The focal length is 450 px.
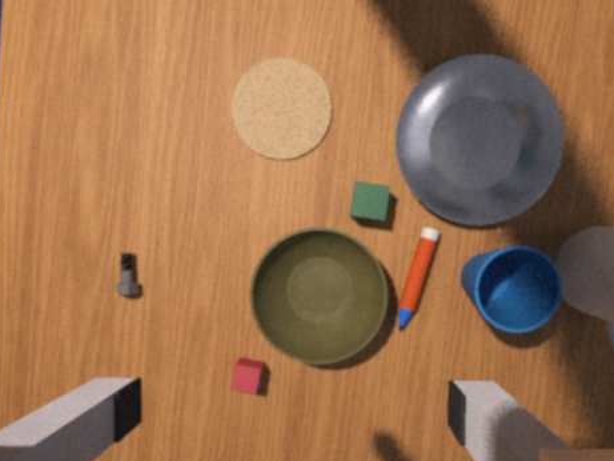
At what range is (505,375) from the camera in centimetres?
45.3

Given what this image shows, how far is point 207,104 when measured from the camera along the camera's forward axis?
1.547ft

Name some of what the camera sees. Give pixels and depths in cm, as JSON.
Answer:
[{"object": "bolt", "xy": [127, 276], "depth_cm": 46.4}, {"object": "marker", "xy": [417, 273], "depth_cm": 44.1}, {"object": "block", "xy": [369, 200], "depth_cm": 42.8}, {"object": "cup", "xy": [513, 287], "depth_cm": 43.7}, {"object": "coaster", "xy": [281, 108], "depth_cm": 46.2}, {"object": "bowl", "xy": [318, 295], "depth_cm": 46.1}]

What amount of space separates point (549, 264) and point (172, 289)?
1.181 ft

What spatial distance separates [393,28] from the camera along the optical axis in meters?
0.458

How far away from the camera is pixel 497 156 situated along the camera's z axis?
0.448m

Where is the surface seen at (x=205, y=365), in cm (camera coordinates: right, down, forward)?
(-10.5, 14.1, 47.4)

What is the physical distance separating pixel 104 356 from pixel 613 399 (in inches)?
20.97

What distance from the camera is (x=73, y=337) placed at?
483 millimetres

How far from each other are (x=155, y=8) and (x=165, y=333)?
0.327 metres

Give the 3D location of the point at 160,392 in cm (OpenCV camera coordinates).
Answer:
(-15.3, 17.0, 47.8)

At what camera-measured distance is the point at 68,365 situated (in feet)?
1.588

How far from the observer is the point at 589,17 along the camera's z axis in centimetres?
44.5

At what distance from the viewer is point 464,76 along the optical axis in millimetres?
442

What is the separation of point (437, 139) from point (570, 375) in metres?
0.280
